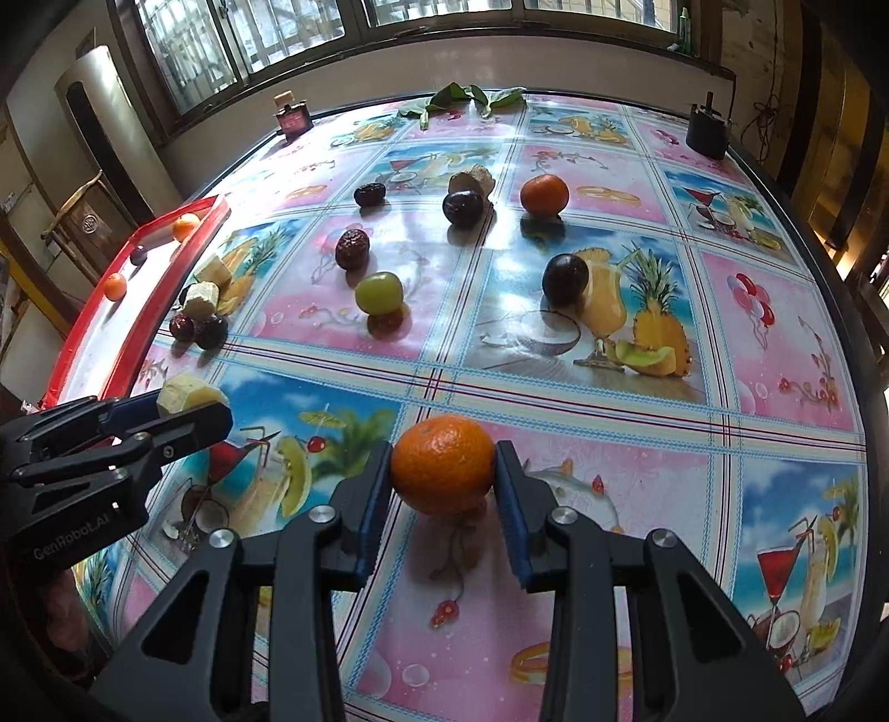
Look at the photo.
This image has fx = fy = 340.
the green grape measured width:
2.6 centimeters.
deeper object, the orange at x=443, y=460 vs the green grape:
The green grape.
